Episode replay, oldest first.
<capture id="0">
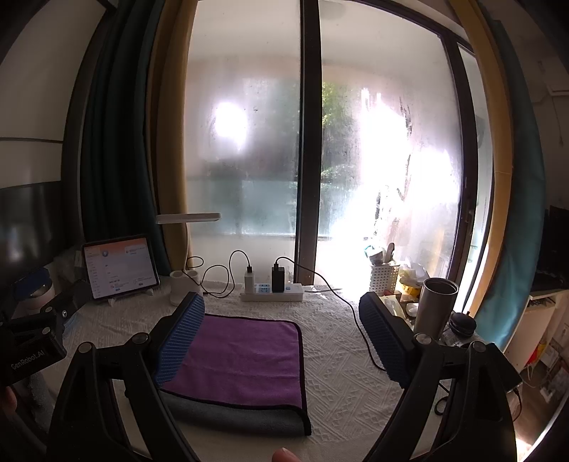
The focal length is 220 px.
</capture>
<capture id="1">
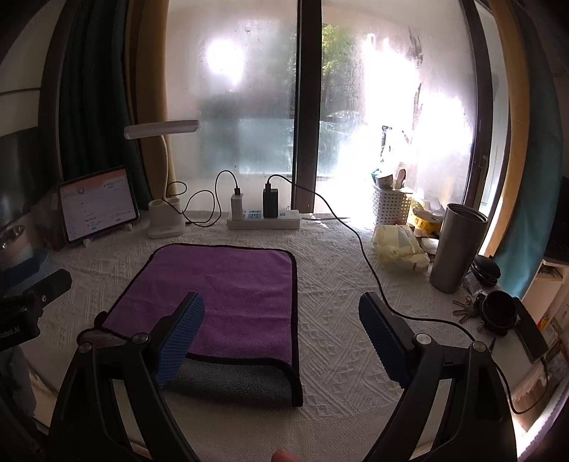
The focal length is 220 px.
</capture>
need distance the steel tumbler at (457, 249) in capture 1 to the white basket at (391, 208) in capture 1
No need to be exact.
~25 cm
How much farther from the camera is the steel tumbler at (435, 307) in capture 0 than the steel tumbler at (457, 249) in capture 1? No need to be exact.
7 cm
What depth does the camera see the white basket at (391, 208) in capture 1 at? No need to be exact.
~51 cm
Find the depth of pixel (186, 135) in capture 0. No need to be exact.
~72 cm
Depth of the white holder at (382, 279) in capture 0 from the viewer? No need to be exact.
~60 cm
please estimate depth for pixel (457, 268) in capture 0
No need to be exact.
~87 cm
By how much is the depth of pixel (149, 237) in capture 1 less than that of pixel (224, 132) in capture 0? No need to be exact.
24 cm
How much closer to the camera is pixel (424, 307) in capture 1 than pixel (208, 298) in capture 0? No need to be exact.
33 cm
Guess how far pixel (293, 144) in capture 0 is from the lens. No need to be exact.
~76 cm
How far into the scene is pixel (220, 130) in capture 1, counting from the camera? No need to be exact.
~65 cm
